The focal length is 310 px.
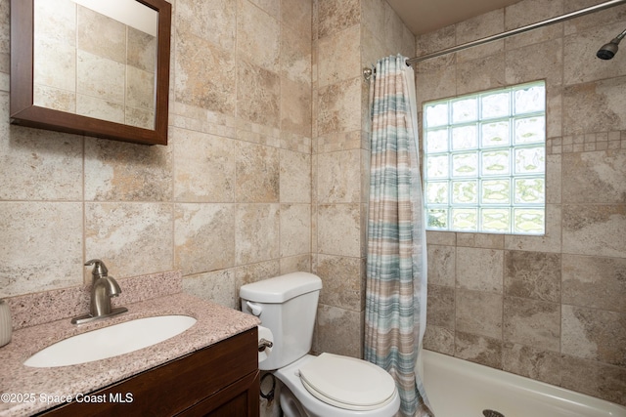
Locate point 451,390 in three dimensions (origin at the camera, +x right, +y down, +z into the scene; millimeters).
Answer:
(872, 1147, 1927)

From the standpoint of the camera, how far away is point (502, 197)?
6.62ft

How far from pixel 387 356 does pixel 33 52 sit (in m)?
1.93

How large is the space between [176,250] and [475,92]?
81.8 inches

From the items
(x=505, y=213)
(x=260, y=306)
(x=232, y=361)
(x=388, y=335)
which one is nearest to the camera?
(x=232, y=361)

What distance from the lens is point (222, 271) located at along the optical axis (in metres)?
1.43

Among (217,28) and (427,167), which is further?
(427,167)

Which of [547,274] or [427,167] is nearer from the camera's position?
[547,274]

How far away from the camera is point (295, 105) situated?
72.4 inches

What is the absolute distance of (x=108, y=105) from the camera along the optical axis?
102 centimetres

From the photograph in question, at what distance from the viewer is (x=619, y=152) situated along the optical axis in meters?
1.62

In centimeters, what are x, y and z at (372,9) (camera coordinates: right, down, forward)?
(35, -119, 182)

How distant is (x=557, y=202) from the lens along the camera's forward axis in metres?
1.79

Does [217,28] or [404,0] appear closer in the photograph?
[217,28]

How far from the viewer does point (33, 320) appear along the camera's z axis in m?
0.91

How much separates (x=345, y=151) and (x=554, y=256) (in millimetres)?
1363

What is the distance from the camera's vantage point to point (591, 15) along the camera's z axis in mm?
1694

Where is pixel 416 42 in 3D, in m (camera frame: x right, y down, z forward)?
(0.80, -1.28, 2.36)

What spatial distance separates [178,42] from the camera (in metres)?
1.26

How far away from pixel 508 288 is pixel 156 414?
200 centimetres

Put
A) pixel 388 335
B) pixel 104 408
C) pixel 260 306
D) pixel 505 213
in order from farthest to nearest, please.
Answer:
pixel 505 213 > pixel 388 335 > pixel 260 306 > pixel 104 408

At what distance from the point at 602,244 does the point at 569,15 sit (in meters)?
1.18

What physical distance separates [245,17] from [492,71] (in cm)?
158
